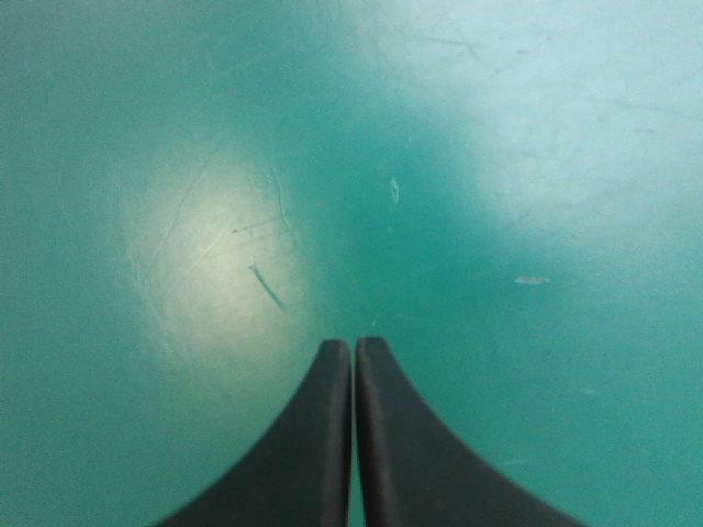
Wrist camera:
- From this vantage point, how far off is the surface at 164,204? Reply in plain English.
- Estimated at 185 mm.
- Say the depth of the surface at 581,275. Reply in plain English.
- About 168 mm from the camera.
- Let me know the depth of the surface at 633,359. Reply in plain English.
- Around 170 mm.
